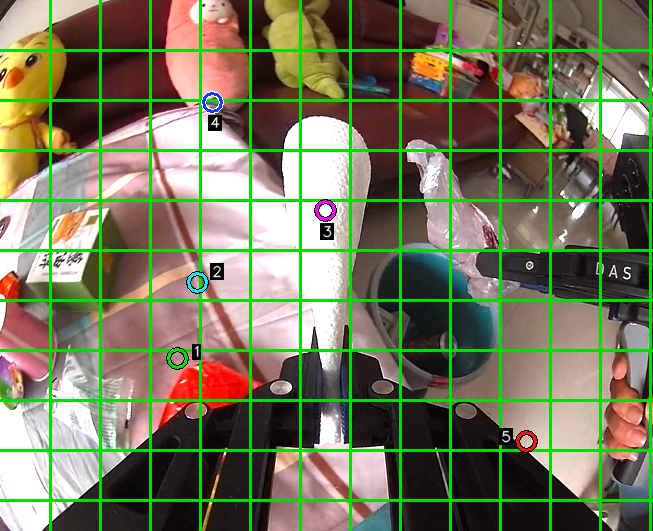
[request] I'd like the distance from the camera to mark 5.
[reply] around 603 millimeters
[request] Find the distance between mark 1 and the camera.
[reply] around 209 millimeters
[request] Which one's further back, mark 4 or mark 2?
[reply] mark 4
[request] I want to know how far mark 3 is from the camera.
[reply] around 103 millimeters
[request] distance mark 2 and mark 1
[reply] around 83 millimeters
